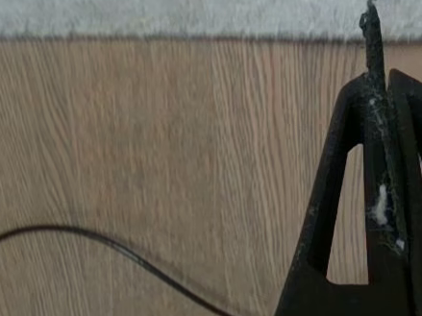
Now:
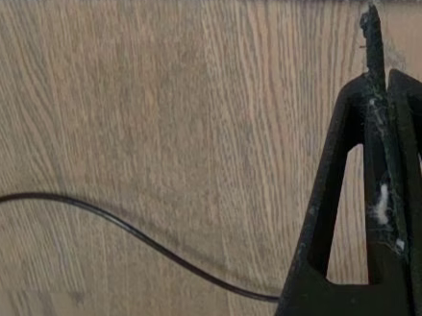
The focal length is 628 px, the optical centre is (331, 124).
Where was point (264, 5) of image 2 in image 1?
[269, 48]
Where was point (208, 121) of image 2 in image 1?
[214, 155]
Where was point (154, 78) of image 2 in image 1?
[166, 114]
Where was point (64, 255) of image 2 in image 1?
[72, 287]
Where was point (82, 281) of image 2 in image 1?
[87, 315]
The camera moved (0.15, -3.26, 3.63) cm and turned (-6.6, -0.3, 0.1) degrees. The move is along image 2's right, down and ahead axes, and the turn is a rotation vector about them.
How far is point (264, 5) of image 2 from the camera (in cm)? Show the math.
Match in image 1: (269, 48)
Lens distortion: small
Without the rotation = (269, 48) rotated by (6.6, 0.3, -0.1) degrees = (271, -27)
Disparity in y = -27 - 5 = -32 px
Pixels from centre = -27 - 124 = -151 px
Depth = (focal length · move down - pixels from centre · move ahead) / disparity = (628 · (-3.26) - (-151) · 3.63) / (-32) = (-2047.28 - (-548.13)) / (-32) = -1499.15 / (-32) = 46.8 cm
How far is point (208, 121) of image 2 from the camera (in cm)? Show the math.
Match in image 1: (214, 155)
Lens distortion: small
Without the rotation = (214, 155) rotated by (6.6, 0.3, -0.1) degrees = (217, 83)
Disparity in y = 83 - 121 = -38 px
Pixels from centre = 83 - 124 = -41 px
Depth = (focal length · move down - pixels from centre · move ahead) / disparity = (628 · (-3.26) - (-41) · 3.63) / (-38) = (-2047.28 - (-148.83)) / (-38) = -1898.45 / (-38) = 50.0 cm
